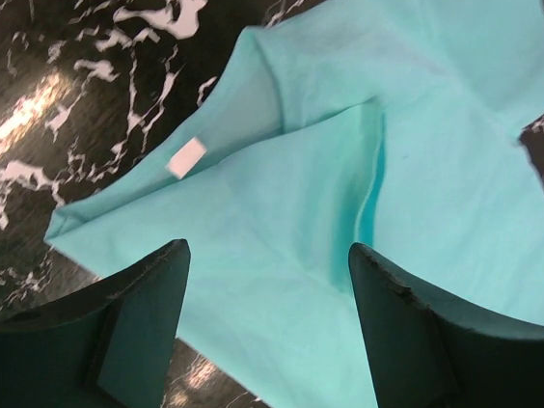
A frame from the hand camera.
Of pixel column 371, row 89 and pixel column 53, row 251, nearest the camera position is pixel column 53, row 251.
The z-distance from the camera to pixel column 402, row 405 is 93 millimetres.
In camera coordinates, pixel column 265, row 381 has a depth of 311 millimetres.
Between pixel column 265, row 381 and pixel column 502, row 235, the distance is 268 millimetres.
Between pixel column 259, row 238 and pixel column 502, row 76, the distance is 258 millimetres.
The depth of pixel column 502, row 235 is 370 millimetres.
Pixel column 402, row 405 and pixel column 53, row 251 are 226 millimetres apart.
